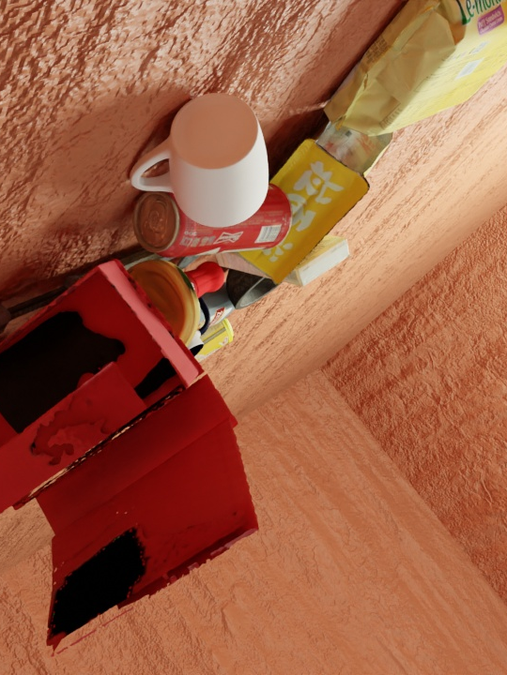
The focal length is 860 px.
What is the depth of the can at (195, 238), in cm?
81.3
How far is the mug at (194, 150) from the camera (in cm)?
69.7
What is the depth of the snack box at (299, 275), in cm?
103.4
